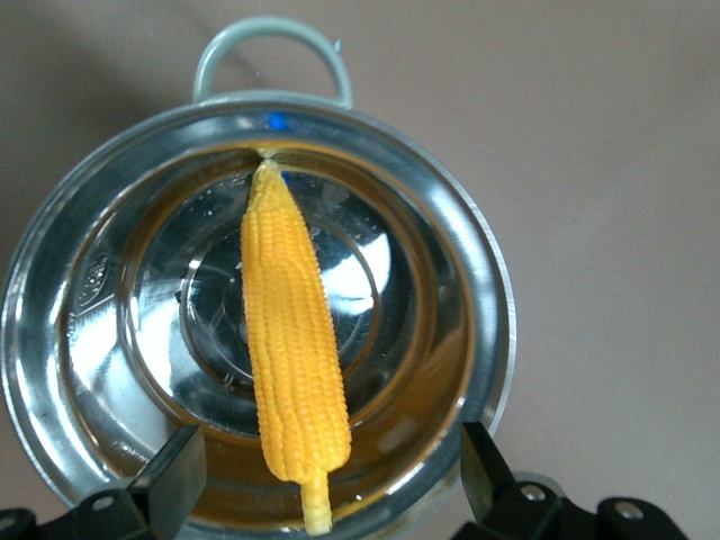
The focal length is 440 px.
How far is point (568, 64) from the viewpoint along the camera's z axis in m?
0.337

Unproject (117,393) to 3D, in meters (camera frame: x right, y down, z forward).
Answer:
(-0.144, 0.072, 0.254)

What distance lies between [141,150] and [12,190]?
0.585ft

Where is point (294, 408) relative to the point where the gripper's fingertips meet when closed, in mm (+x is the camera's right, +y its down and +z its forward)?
(-24, 10, 59)

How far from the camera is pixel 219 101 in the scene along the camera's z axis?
18.4 centimetres

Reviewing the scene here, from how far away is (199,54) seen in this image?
0.301 metres

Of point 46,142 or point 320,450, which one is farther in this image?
point 46,142

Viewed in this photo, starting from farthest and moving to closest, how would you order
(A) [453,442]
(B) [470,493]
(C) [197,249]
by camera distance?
(C) [197,249], (A) [453,442], (B) [470,493]

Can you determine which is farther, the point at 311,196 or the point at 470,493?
the point at 311,196

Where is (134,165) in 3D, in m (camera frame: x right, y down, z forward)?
(-0.103, -0.048, 0.195)

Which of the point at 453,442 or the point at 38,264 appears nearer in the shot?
the point at 38,264

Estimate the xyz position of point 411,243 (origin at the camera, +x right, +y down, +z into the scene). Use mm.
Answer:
(31, -18, 276)

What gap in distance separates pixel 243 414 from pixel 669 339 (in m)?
0.378

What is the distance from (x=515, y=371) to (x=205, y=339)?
256 millimetres

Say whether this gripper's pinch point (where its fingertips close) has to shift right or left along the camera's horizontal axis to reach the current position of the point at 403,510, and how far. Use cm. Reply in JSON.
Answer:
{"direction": "right", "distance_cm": 3.3}

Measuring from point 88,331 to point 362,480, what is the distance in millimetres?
173

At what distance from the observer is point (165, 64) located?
298 mm

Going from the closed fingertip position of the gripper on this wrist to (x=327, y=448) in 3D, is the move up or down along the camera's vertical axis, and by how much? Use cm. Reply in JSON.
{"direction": "down", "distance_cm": 3.1}

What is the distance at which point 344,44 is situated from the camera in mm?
312

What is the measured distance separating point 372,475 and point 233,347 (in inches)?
5.32

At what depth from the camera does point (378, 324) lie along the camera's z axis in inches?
12.85

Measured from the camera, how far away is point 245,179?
0.267 meters

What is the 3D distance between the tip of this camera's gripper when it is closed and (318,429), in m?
0.064

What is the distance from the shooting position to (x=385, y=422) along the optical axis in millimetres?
277

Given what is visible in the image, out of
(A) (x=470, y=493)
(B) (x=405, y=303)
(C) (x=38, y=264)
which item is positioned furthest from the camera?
(B) (x=405, y=303)

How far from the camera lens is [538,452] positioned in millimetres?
392

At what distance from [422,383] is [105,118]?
27.9cm
